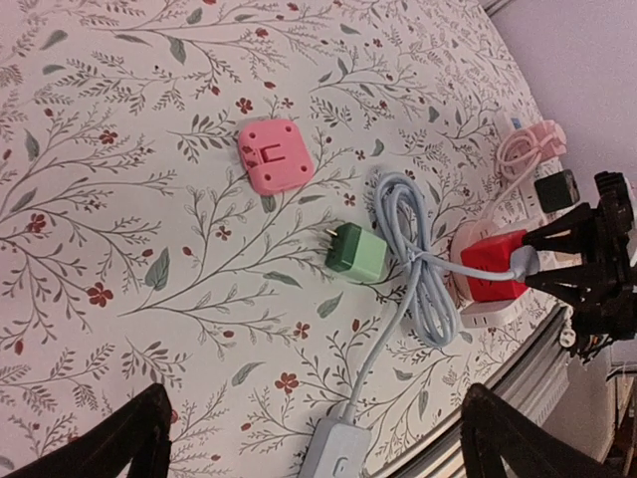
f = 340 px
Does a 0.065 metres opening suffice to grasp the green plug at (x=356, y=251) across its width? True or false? True
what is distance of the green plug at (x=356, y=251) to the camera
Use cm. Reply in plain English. The depth of the green plug at (x=356, y=251) is 29 centimetres.
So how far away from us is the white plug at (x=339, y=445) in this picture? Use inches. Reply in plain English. The estimated depth of the white plug at (x=339, y=445) from the camera is 9 inches.
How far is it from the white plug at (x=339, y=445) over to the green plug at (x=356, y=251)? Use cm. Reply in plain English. A straight line from the white plug at (x=339, y=445) to the green plug at (x=356, y=251) would be 17 centimetres long.
